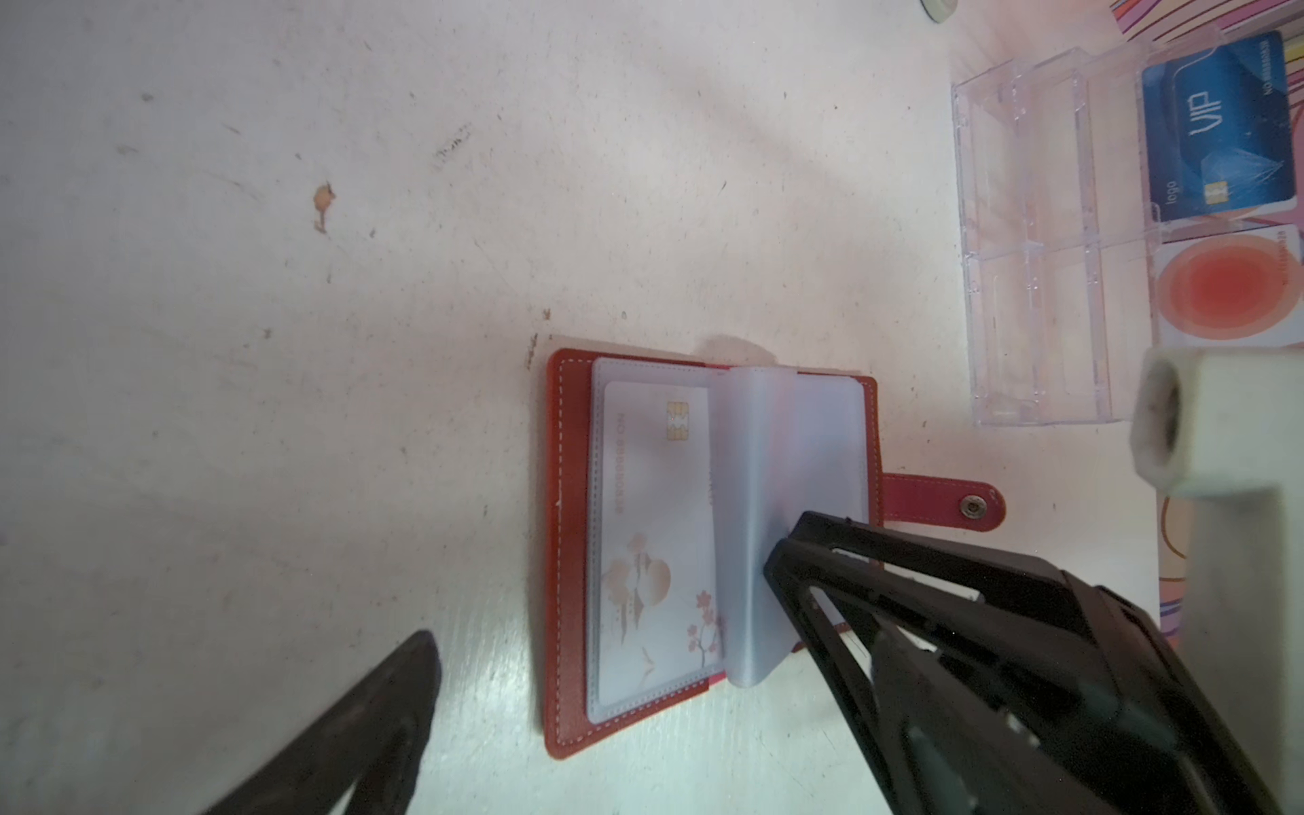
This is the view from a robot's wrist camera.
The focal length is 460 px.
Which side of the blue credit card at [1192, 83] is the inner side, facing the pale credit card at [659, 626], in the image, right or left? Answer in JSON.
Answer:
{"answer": "left"}
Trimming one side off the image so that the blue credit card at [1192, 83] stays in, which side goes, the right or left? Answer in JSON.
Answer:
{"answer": "left"}
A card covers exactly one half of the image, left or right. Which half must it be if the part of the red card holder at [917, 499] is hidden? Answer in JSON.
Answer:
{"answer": "right"}
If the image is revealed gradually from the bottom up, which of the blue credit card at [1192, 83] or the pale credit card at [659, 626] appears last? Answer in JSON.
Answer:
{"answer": "the blue credit card"}
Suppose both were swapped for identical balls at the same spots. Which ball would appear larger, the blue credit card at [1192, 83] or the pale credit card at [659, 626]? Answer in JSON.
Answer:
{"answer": "the pale credit card"}
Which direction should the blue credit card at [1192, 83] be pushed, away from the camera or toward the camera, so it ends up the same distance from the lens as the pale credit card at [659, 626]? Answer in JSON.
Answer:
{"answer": "toward the camera"}
